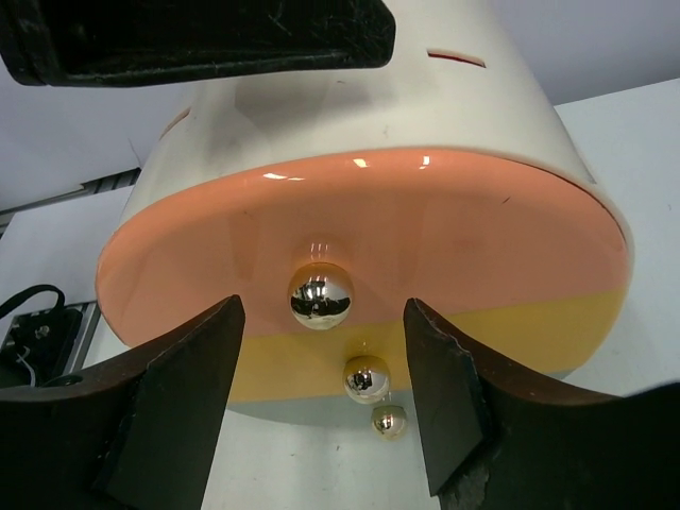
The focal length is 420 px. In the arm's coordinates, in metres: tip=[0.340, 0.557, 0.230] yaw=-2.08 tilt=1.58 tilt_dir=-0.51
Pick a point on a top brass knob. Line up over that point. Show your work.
Top brass knob: pixel (320, 295)
Going straight down, the gripper lands at: (322, 307)
Error right in the image ≈ 0.004 m
Error up in the image ≈ -0.005 m, after correcting for the viewing angle (in raw pixels, the point is above the landing spot)
Image right, in the arm's axes = (cos(yaw), sin(yaw)) = (cos(-2.08), sin(-2.08)) = (-0.487, -0.873)
Image up, in the arm's axes = (-sin(yaw), cos(yaw)) = (0.873, -0.487)
Move = error right × image right + error up × image up = 0.004 × (-0.487, -0.873) + (-0.005) × (0.873, -0.487) = (-0.006, -0.001) m
New position = tip + move = (0.340, 0.557) + (-0.006, -0.001) = (0.334, 0.556) m
Length of the move = √((-0.006)² + (-0.001)²) = 0.006 m
Already lined up (within 0.02 m)? 0.006 < 0.02, so yes
